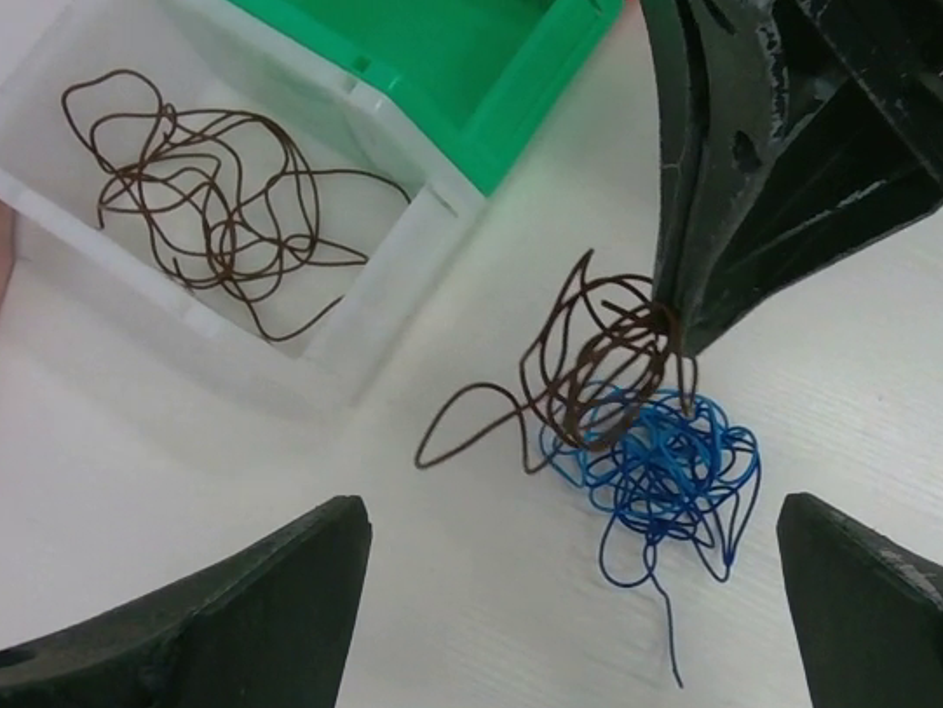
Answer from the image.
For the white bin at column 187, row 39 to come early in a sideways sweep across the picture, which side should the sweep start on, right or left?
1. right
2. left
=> 2. left
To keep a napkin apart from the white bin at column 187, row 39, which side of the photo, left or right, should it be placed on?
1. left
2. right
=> 2. right
